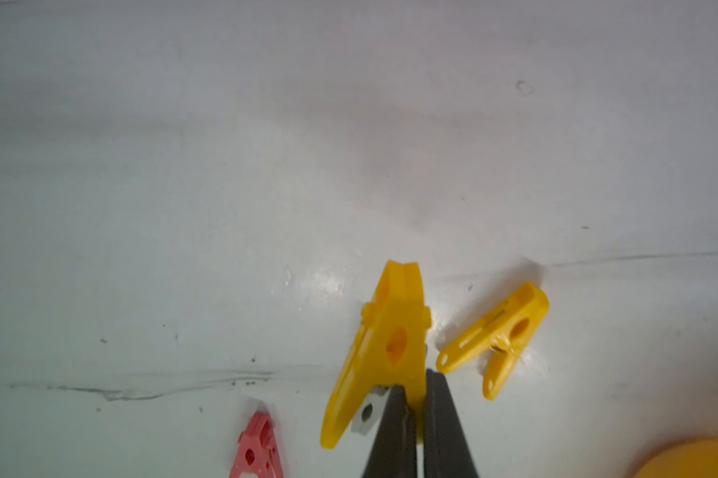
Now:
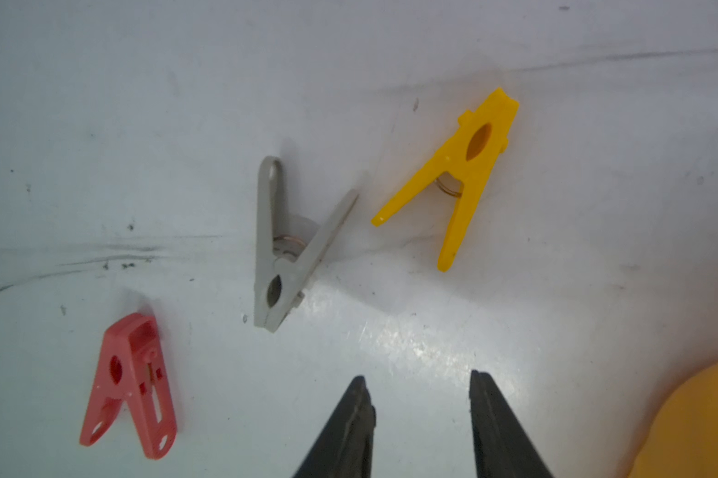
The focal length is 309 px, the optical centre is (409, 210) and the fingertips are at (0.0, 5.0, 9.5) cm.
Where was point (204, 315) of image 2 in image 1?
[306, 413]
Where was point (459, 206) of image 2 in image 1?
[503, 364]
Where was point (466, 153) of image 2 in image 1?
[509, 334]
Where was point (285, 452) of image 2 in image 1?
out of view
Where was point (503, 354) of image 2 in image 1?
[526, 436]
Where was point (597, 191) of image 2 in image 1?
[601, 339]
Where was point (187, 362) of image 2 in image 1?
[292, 441]
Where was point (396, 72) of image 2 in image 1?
[456, 266]
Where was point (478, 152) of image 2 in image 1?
[519, 336]
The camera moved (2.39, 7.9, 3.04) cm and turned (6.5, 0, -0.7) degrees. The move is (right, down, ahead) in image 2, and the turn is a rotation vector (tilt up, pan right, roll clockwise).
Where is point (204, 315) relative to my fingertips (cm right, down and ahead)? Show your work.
Match in image 1: (306, 413)
Lens distortion: small, but non-square pixels can throw off triangulation
Depth ≈ 12.0 cm
Right of the camera ≈ -8.0 cm
Down from the camera ≈ 3.8 cm
From the fingertips = (right, down, depth) − fingertips = (-8.0, 3.8, 12.0) − (0.0, 5.0, 9.5) = (-8.0, -1.2, 2.5) cm
Between the fingers? no
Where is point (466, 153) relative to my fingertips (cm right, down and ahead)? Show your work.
Match in image 1: (509, 334)
Lens distortion: small
With the camera's turn undone = (509, 334) rotated by (-6.5, 0, 0.7) degrees = (513, 378)
Shift in y = 378 − 153 = 225 px
Pixels from centre = 378 − 210 = 168 px
Depth = (focal length × move down − pixels from centre × move ahead) / shift = (309 × 7.9 − 168 × 3.04) / 225 = (2441.1 − 510.72) / 225 = 1930.38 / 225 = 8.6 cm
Right of the camera = (x − centre x) × depth / focal length = (466 − 409) × 8.6 / 309 = 1.6 cm
Down from the camera = (y − centre y) × depth / focal length = (153 − 210) × 8.6 / 309 = -1.6 cm
From the fingertips = (right, down, depth) − fingertips = (1.6, -1.6, 8.6) − (0.0, 5.0, 9.5) = (1.6, -6.6, -0.9) cm
Between the fingers? no
